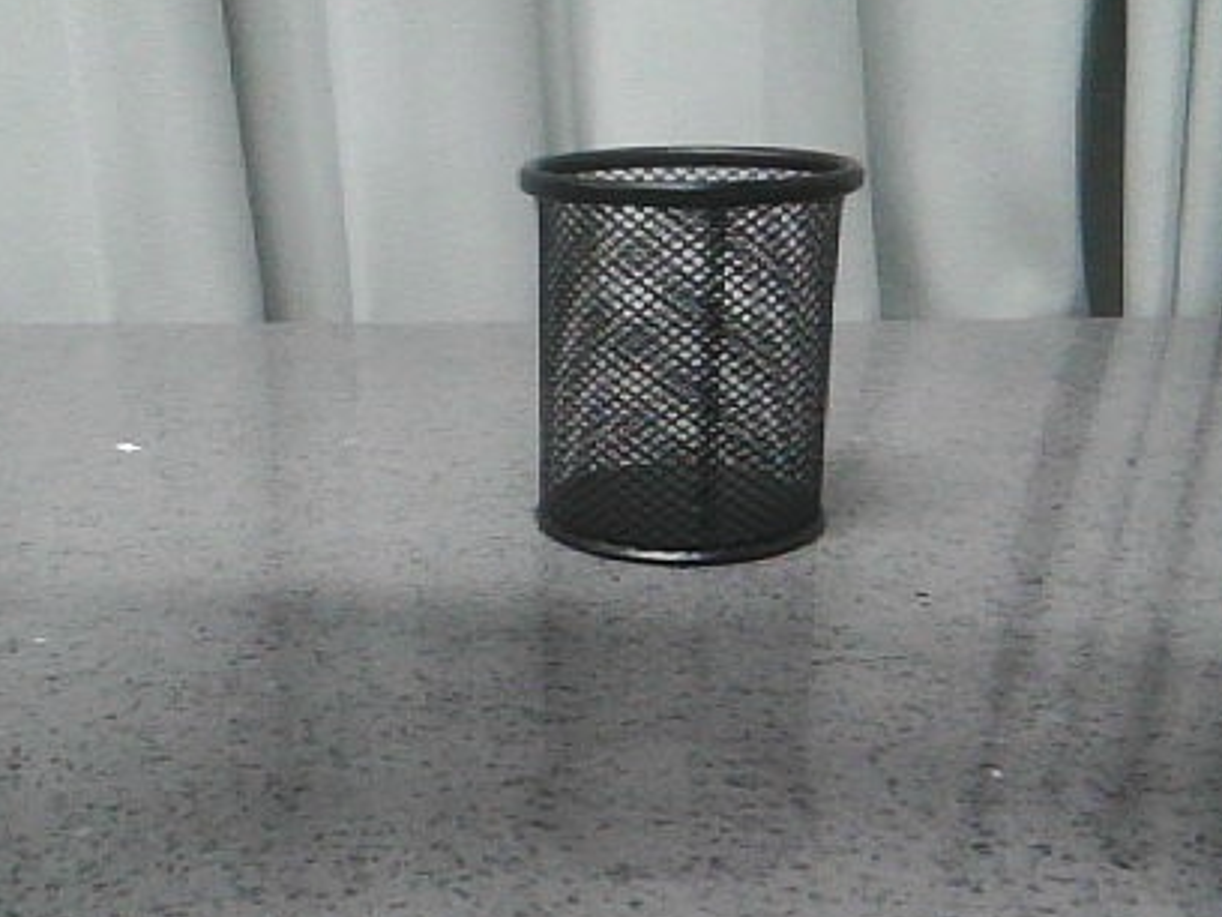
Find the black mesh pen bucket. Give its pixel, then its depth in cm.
(699, 442), 37.0 cm
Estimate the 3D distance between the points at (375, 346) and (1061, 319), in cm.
32.9
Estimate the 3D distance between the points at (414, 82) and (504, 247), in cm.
7.9
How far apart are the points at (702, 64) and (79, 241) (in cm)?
30.1
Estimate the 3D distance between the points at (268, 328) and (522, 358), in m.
0.128
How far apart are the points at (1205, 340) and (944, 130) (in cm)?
15.7
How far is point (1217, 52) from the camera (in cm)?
64.4
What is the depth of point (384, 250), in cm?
65.9
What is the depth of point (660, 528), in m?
0.379
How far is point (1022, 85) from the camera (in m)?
0.664
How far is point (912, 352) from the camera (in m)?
0.719
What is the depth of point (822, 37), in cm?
62.2
